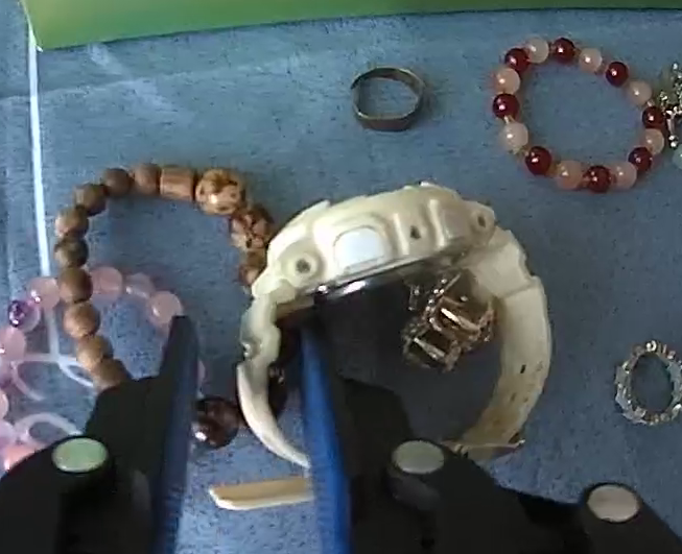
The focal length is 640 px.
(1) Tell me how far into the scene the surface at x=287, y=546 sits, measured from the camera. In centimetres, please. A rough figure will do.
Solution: I'd estimate 13 cm.
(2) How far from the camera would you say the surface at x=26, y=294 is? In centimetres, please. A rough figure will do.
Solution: That's 14 cm.
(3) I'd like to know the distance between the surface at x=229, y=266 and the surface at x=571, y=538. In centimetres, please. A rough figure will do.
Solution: roughly 10 cm
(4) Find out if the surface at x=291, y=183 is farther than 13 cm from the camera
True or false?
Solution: True.
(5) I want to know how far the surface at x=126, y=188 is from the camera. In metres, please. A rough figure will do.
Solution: 0.15 m from the camera.
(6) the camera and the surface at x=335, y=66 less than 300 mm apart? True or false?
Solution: True.
